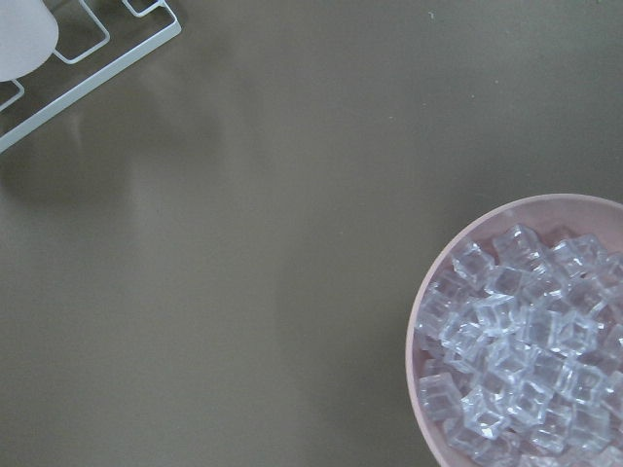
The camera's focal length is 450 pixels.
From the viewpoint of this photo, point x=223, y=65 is 16in away.
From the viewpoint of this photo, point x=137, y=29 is 16in away.
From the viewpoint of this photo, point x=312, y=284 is 14in away.
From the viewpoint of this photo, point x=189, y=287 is 14in away.
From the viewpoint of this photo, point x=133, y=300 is 14in away.
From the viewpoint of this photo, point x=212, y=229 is 15in away.
